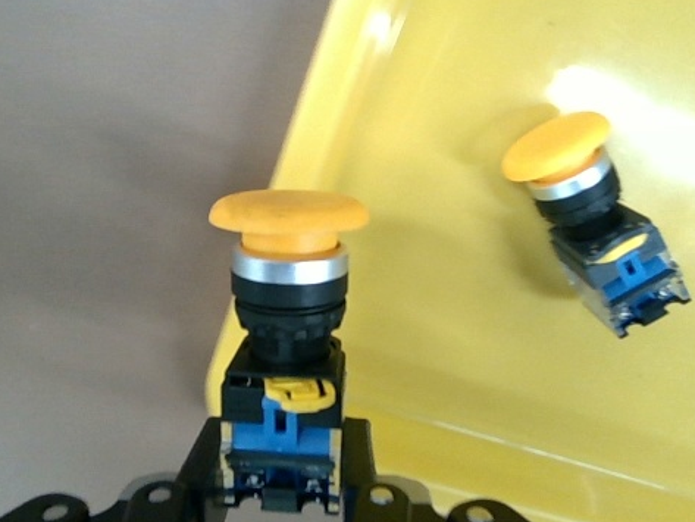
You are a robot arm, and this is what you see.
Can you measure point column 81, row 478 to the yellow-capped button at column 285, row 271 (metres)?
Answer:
0.201
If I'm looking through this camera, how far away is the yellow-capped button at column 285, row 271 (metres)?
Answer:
0.127
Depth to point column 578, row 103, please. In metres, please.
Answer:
0.219
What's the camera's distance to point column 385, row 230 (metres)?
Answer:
0.230
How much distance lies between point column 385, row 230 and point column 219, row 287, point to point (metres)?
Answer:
0.072
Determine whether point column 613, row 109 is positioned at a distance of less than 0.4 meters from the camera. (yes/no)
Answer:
yes
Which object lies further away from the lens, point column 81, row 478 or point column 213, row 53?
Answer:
point column 81, row 478
